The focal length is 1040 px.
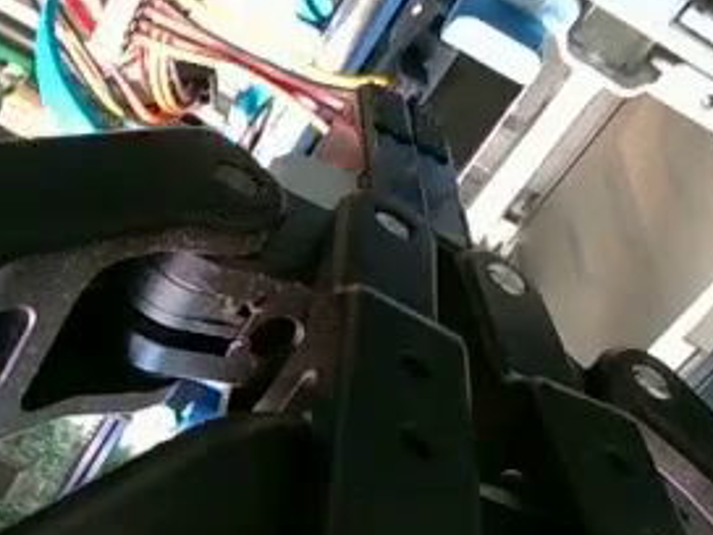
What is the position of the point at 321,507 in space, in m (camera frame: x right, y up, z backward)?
(-0.003, -0.017, -0.076)

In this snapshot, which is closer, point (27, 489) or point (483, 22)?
point (483, 22)

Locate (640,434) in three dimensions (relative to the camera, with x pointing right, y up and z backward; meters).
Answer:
(0.029, -0.017, -0.106)

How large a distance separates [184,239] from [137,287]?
0.035 ft

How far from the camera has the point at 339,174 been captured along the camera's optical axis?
143 millimetres

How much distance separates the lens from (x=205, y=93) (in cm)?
30.8

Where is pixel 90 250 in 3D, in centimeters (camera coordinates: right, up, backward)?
(-2.4, 0.2, -9.5)

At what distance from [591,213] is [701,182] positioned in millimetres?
73

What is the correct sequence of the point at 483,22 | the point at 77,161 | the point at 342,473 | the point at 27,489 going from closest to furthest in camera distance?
the point at 342,473 < the point at 77,161 < the point at 483,22 < the point at 27,489

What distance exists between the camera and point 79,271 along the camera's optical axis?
96mm

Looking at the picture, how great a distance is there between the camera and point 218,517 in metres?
0.079

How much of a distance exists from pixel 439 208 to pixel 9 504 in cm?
36.6

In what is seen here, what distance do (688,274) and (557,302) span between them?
0.327 ft

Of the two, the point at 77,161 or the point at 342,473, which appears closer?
the point at 342,473

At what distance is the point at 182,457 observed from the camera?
83 mm

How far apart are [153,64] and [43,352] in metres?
0.178

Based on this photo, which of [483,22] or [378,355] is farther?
[483,22]

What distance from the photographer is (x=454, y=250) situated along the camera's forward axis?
0.142m

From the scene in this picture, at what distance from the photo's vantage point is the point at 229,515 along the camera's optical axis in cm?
8.0

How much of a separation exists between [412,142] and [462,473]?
3.19 inches

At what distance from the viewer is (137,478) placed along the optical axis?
3.11 inches

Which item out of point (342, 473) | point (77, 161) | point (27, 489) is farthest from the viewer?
point (27, 489)

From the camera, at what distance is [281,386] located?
4.16 inches
